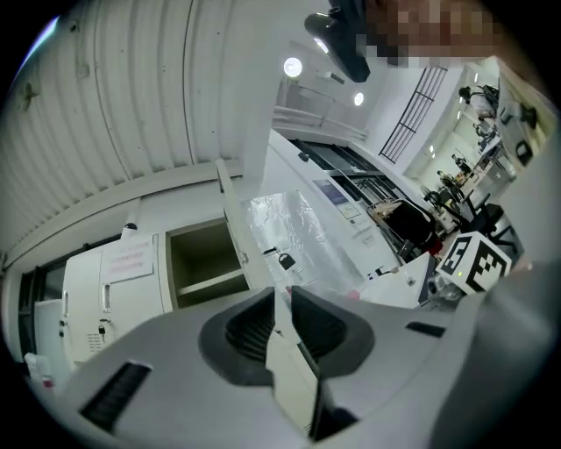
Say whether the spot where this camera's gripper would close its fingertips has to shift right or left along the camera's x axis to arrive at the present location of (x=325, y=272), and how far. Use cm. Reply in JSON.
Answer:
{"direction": "right", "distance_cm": 18.5}

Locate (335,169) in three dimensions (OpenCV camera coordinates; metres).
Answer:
(1.171, -1.184, 2.639)

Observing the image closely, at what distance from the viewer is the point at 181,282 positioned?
15.89 inches

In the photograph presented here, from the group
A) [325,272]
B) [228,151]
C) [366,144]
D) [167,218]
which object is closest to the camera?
[325,272]

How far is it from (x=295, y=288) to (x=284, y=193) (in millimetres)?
727

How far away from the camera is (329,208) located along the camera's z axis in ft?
4.631

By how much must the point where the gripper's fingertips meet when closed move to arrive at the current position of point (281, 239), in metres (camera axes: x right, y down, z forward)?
(-0.006, 0.019, 0.483)

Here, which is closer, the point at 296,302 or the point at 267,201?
the point at 296,302

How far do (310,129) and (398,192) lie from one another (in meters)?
3.344

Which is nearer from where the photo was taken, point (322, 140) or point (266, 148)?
point (266, 148)

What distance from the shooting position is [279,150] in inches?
80.82

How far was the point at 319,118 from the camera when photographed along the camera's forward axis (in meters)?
3.399

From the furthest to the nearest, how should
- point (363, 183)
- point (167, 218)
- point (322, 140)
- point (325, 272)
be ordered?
point (322, 140) → point (363, 183) → point (167, 218) → point (325, 272)

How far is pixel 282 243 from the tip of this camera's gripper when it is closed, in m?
0.475

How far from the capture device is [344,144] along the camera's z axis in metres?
4.313

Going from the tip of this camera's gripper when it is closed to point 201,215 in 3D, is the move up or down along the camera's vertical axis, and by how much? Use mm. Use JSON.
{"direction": "up", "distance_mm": 127}

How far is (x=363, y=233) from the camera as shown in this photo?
51.11 inches

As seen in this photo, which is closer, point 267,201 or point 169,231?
point 169,231

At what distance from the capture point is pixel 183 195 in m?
1.103

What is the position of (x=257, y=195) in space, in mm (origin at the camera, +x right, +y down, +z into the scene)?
(-244, -292, 1302)

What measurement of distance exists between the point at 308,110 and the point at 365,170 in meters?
2.483

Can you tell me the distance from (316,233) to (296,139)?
3.690 m

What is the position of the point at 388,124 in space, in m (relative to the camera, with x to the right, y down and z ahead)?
(4.118, -3.842, 3.483)

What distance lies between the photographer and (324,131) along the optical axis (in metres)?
3.796

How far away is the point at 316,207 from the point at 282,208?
2.527 feet

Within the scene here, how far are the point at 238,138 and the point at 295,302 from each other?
4.909 ft

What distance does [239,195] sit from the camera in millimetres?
1243
